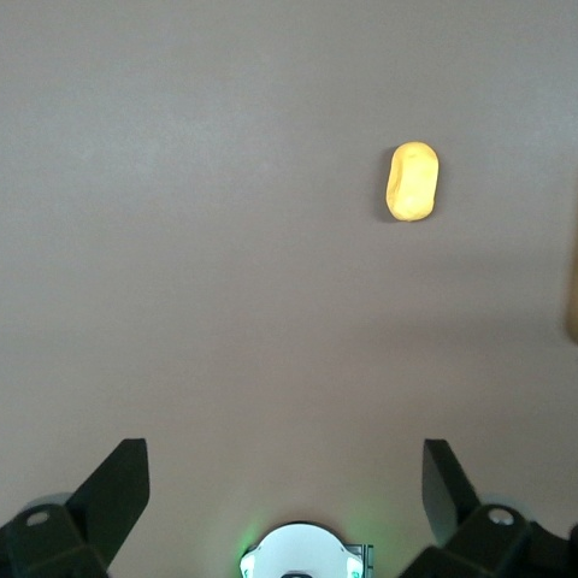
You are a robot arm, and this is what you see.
Prompt: How far is the yellow potato in front of your fingers, counting only the gripper's forward direction?
[A] 39.9 centimetres
[B] 26.1 centimetres
[C] 17.1 centimetres
Response: A

Prompt: is the yellow potato on the gripper's right side
[A] No
[B] Yes
Response: B

